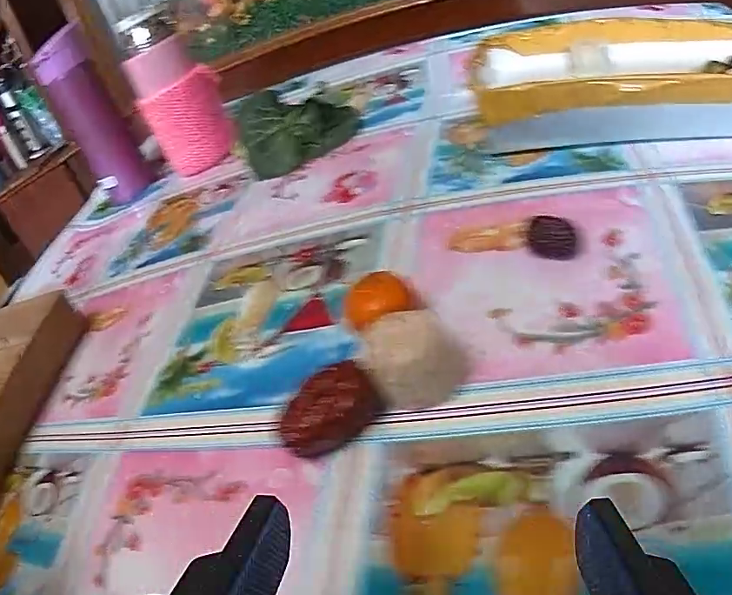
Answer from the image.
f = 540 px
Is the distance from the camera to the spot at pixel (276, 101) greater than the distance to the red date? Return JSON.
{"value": true}

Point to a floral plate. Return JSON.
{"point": null}

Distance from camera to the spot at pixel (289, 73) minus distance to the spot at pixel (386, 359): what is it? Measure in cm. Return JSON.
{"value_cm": 111.9}

